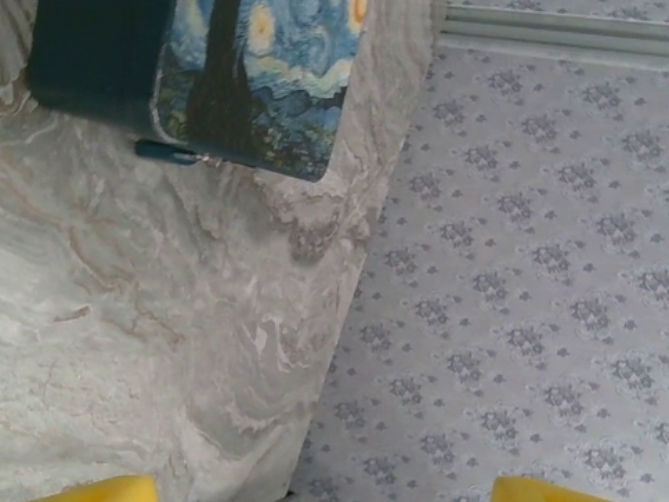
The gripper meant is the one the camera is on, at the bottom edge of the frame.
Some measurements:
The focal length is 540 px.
Q1. In a straight line, how far is the Starry-Night-painted box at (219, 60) from the fingertips in cm?
A1. ~19.8 cm

